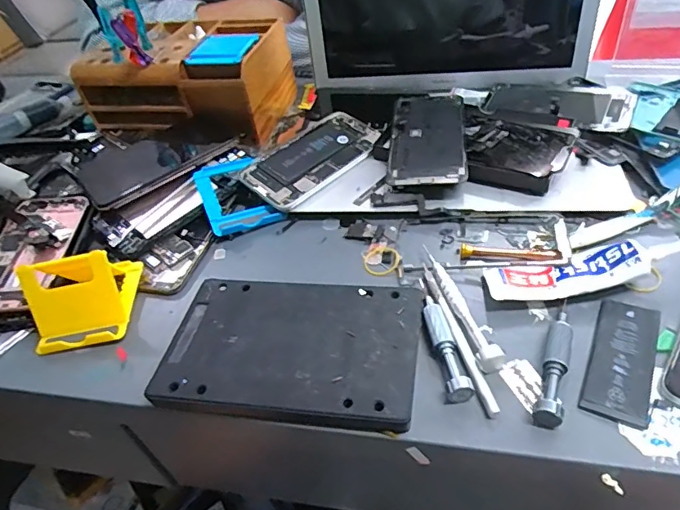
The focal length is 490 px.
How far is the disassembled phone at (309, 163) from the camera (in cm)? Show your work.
Opposite edges: (260, 197), (366, 124)
Physical size parallel to the image plane ≈ 13.3 cm
Apparent size = √((366 − 260)² + (197 − 124)²) = 129 px
Distance = focal length × physical size / apparent size = 490 × 13.3 / 129 = 50.5 cm
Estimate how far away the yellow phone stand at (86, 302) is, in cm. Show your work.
Opposite edges: (23, 296), (142, 272)
Physical size parallel to the image plane ≈ 9.6 cm
Apparent size = √((142 − 23)² + (296 − 272)²) = 121 px
Distance = focal length × physical size / apparent size = 490 × 9.6 / 121 = 38.9 cm
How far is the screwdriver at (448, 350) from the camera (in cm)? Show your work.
Opposite edges: (429, 294), (462, 403)
Physical size parallel to the image plane ≈ 8.1 cm
Apparent size = √((462 − 429)² + (403 − 294)²) = 114 px
Distance = focal length × physical size / apparent size = 490 × 8.1 / 114 = 34.8 cm
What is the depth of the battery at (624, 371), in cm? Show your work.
Opposite edges: (639, 306), (612, 420)
Physical size parallel to the image plane ≈ 7.8 cm
Apparent size = √((639 − 612)² + (420 − 306)²) = 117 px
Distance = focal length × physical size / apparent size = 490 × 7.8 / 117 = 32.7 cm
